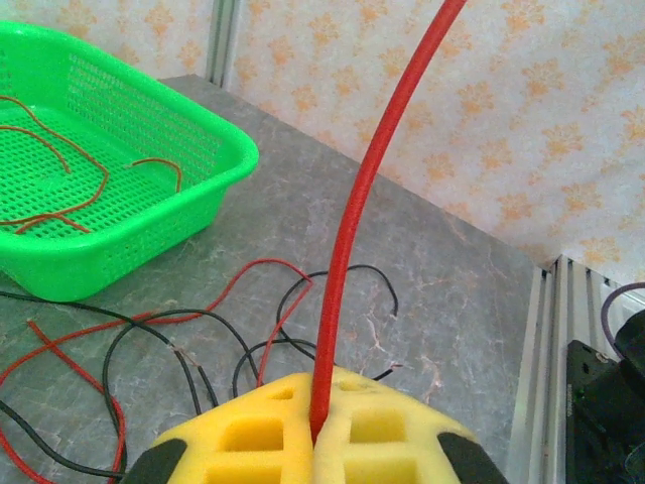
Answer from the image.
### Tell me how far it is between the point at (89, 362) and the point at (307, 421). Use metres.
My estimate is 0.286 m.

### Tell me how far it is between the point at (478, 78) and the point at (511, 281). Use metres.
My estimate is 0.310 m.

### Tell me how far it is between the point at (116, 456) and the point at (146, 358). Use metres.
My estimate is 0.074 m.

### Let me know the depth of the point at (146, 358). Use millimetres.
It's about 308 mm away.

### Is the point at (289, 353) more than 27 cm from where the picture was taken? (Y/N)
Y.

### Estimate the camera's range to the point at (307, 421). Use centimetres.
Roughly 6.8 cm.

